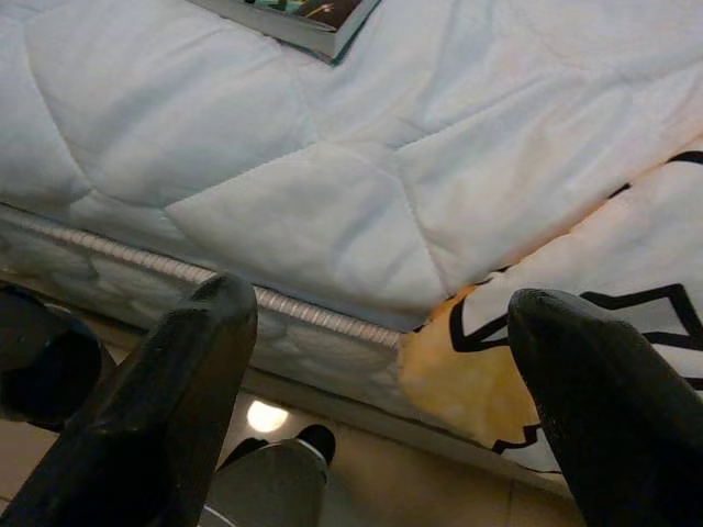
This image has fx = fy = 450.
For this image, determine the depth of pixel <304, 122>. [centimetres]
20.1 cm.
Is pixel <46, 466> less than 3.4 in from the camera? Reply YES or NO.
YES.
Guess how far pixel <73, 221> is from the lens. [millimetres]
246 mm.
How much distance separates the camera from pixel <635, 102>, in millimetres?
192 mm.
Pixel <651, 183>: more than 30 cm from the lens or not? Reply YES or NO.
NO.
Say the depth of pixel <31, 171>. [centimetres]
22.7 cm.
